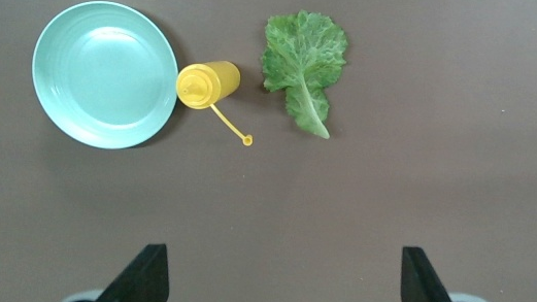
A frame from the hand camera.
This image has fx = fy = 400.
Query: Which way, left or right in the image, would the yellow squeeze bottle at (203, 82) be shoved if the green lettuce leaf were pushed straight into it? Answer in JSON.
Result: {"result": "left"}
Query: If a scanner read the photo column by column starting from the left, which would it reach first: the yellow squeeze bottle at (203, 82) or the green lettuce leaf? Answer in JSON.
Result: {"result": "the yellow squeeze bottle"}
